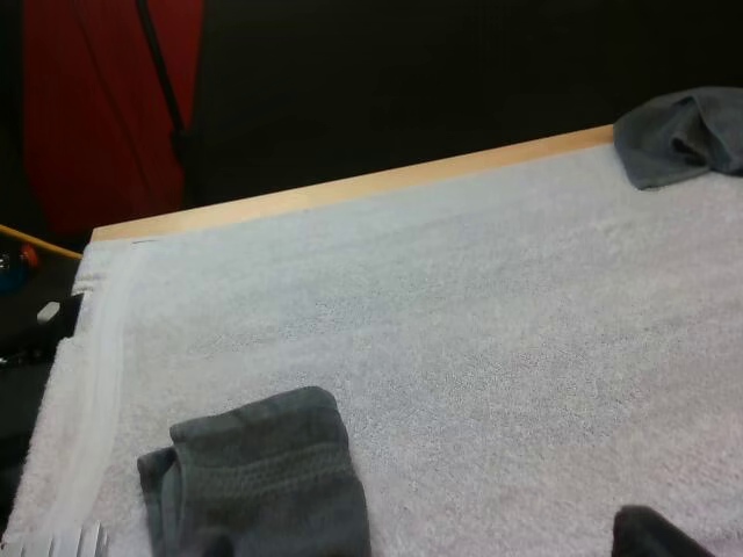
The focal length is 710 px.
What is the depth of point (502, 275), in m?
0.683
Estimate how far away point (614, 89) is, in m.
1.256
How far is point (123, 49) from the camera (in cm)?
114.8
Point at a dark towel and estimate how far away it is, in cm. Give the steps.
Position in the image: (257, 480)
Edge pixels: (146, 505), (352, 469)
Size in pixels = √((352 - 146)² + (505 - 469)²) = 209 px
True size ≈ 14.4 cm
Distance = focal length × true size / size in pixels = 710 × 14.4 / 209 = 48.9 cm
